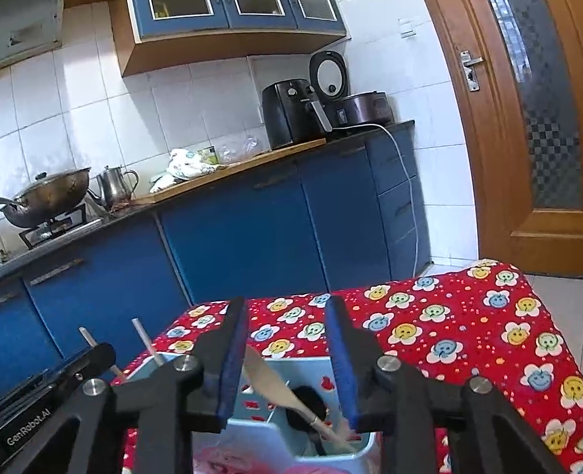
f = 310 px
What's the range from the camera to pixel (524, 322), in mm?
approx. 276mm
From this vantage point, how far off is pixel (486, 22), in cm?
approx. 86.6cm
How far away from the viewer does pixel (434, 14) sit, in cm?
approx. 101.4cm
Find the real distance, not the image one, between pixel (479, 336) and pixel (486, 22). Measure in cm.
approx. 128.9cm
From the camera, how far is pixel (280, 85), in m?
approx. 1.168m
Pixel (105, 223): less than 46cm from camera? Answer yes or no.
no
